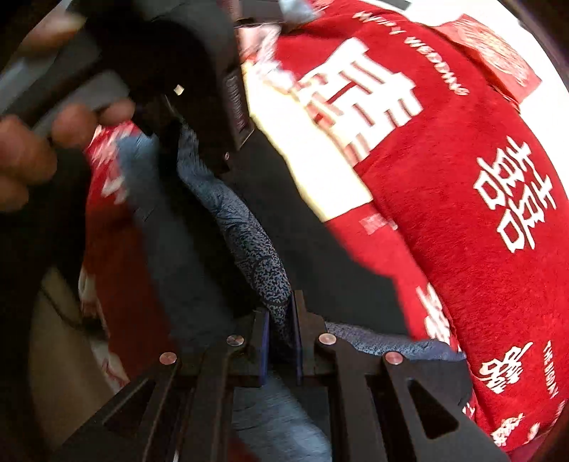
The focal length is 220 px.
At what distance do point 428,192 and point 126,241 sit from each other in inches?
20.65

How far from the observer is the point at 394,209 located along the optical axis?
0.454 metres

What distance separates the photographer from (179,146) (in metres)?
0.141

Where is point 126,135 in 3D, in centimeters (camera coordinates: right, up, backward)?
(-18.0, 12.4, -18.7)

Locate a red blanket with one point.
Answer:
(480, 178)

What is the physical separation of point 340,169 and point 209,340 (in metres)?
0.427

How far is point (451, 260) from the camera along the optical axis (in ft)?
1.215

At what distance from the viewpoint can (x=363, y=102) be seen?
44.3 centimetres

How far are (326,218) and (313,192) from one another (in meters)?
0.053

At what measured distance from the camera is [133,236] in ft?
0.487

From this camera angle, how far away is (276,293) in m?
0.122

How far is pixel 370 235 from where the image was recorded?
350 mm

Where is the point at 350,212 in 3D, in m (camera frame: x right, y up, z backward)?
(0.123, 0.050, -0.366)

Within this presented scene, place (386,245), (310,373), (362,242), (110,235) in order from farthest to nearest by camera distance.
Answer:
1. (386,245)
2. (362,242)
3. (110,235)
4. (310,373)

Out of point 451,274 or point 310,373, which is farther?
point 451,274

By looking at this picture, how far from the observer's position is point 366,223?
381 mm

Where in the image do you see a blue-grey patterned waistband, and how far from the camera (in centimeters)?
[256,256], 12.8 centimeters

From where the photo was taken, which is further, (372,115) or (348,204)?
(372,115)

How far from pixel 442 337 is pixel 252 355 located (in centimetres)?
44.5
